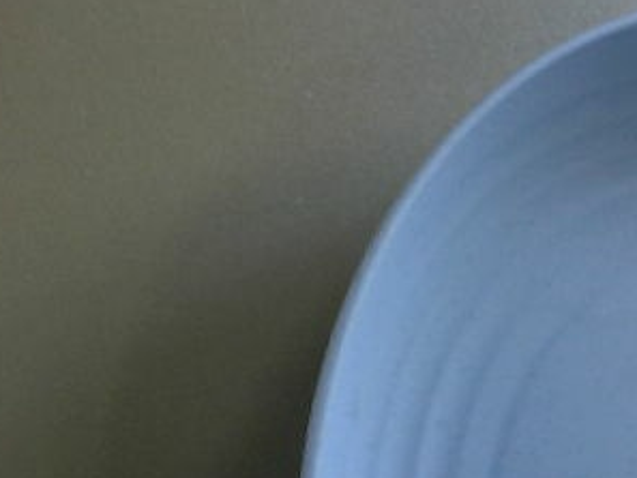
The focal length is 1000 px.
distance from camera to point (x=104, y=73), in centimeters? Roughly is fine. 19cm
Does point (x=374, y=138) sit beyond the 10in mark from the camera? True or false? False
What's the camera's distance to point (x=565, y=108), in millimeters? 192mm
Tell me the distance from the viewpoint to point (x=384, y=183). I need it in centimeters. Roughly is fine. 21cm
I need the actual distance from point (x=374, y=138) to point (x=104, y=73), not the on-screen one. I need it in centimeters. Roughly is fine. 6cm
